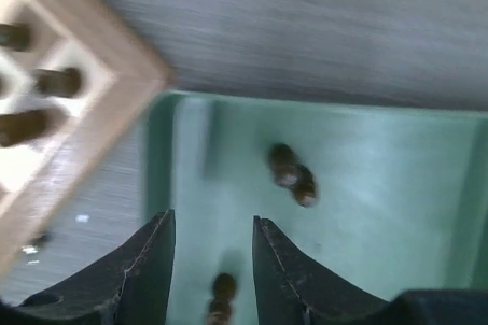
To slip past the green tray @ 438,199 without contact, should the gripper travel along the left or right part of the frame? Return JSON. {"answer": "left"}
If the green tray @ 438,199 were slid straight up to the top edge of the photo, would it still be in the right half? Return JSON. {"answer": "yes"}
